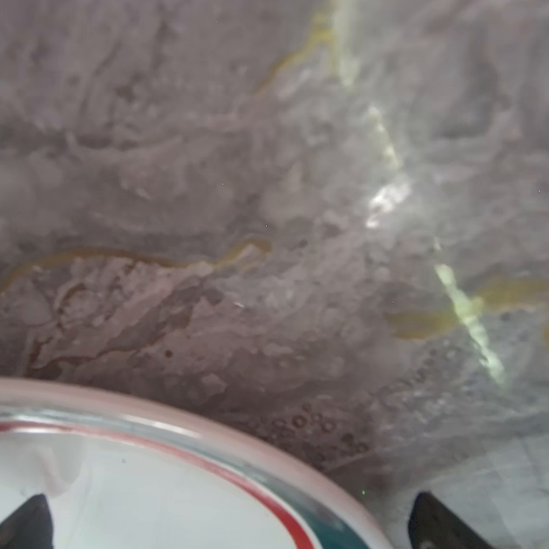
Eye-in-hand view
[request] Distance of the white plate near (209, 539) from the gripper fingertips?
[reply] 0.9 inches.
